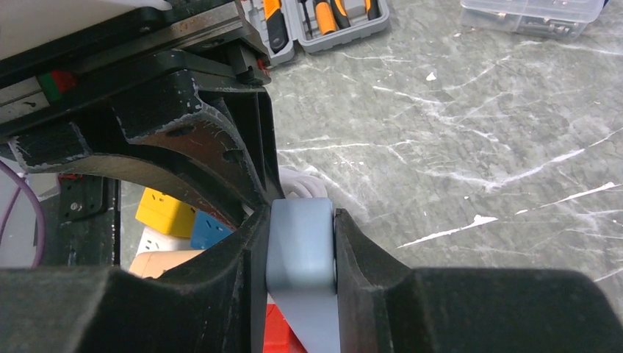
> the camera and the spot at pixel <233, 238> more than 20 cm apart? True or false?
false
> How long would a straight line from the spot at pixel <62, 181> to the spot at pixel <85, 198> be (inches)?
2.3 in
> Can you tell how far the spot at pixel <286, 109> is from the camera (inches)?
16.4 in
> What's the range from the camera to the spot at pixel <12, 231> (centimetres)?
44.8 cm
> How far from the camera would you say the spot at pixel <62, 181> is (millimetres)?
454 mm
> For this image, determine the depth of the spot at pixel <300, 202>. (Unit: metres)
0.142 m
